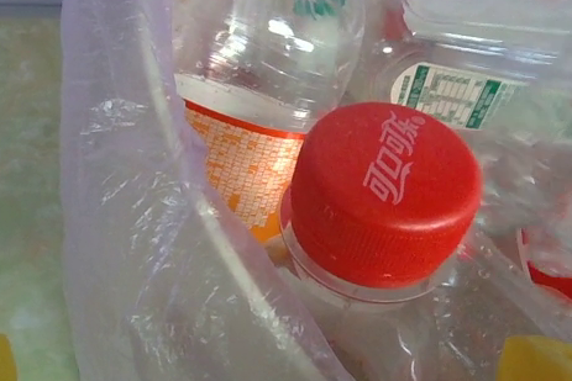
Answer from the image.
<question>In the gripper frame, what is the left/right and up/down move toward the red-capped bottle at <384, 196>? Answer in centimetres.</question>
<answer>1.9 right, 3.6 up</answer>
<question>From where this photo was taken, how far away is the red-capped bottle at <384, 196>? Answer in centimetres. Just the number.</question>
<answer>7.0</answer>
